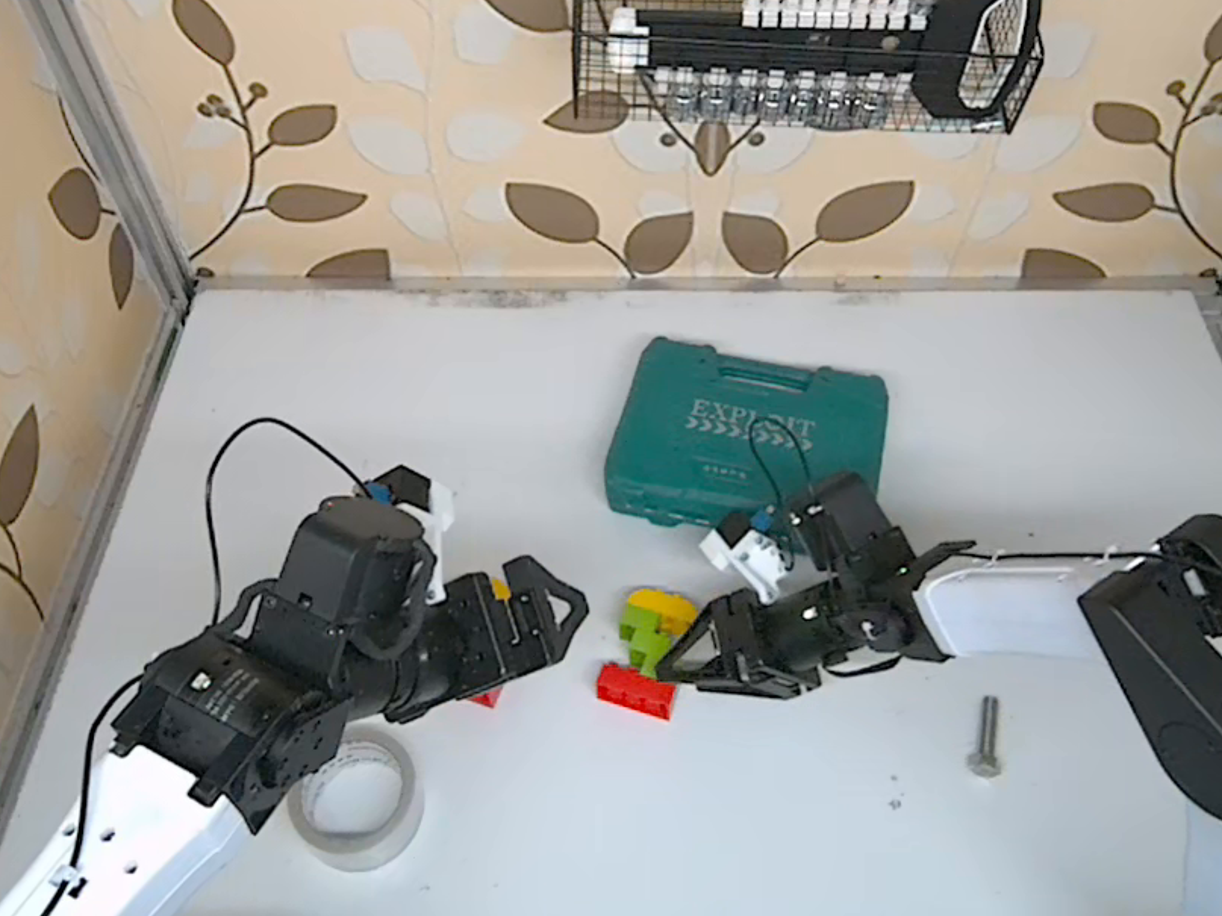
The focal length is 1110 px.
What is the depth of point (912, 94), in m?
0.886
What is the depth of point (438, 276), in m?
1.251
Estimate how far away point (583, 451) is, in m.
1.067
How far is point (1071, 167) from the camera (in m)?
1.133
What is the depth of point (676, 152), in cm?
113.0
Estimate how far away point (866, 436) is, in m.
1.065
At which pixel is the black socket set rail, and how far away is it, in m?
(965, 41), 0.850 m
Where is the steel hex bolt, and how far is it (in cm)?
(985, 760), 88.1 cm
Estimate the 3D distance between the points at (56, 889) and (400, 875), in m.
0.435
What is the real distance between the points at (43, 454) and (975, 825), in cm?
86.9
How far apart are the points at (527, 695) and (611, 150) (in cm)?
54.0
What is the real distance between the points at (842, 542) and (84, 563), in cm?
73.0
